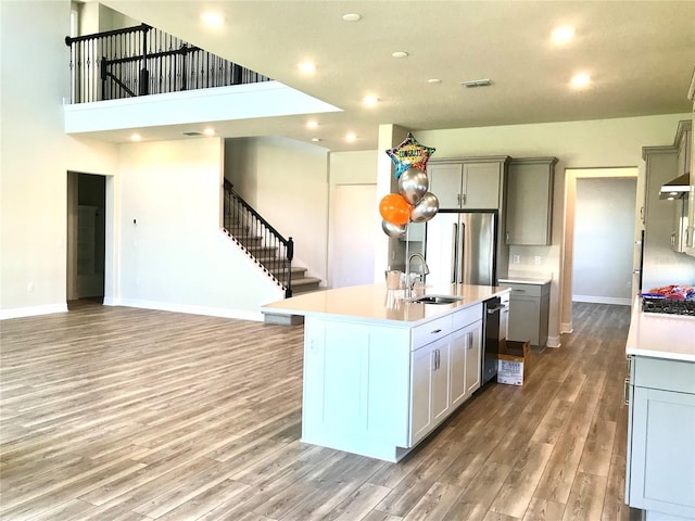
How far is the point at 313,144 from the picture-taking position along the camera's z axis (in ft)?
32.4

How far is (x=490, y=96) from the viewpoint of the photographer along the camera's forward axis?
221 inches

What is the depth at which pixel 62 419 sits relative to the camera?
4.15 meters

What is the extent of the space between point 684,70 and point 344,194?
6273mm

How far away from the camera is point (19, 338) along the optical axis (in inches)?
279

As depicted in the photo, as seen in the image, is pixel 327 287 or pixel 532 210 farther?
pixel 327 287

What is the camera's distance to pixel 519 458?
361 centimetres

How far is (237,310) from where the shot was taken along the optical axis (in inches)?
357

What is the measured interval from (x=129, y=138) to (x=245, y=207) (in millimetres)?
2245

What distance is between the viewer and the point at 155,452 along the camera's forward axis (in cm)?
359

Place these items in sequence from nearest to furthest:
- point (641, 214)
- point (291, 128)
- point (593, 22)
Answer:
1. point (593, 22)
2. point (641, 214)
3. point (291, 128)

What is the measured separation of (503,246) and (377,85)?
2.89m

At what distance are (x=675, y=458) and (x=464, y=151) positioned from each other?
212 inches

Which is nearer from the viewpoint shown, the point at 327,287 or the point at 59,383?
the point at 59,383

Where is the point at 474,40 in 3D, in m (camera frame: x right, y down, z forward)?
(0.93, -1.61, 4.04)

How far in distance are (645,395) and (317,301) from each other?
2.23 m

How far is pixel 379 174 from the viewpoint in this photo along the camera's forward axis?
24.4ft

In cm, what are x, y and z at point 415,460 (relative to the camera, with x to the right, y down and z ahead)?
(43, 128, 353)

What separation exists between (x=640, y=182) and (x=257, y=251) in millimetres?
6144

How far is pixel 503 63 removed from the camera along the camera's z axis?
14.9ft

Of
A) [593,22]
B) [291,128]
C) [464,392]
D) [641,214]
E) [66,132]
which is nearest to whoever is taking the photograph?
[593,22]

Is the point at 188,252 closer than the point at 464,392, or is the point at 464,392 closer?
the point at 464,392

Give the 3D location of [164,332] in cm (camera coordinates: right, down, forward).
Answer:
(-254, 100, 764)
